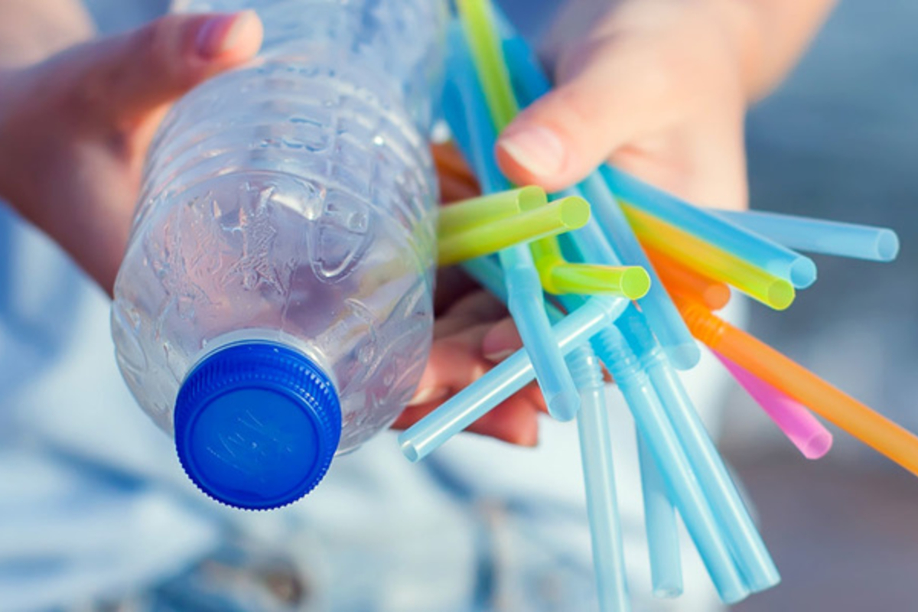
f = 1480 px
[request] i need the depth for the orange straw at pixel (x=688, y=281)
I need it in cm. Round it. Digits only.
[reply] 30
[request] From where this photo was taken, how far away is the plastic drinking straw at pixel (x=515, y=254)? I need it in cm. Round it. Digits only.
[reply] 29
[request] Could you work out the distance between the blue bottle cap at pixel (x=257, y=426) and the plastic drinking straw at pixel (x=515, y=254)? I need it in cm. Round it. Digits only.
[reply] 7
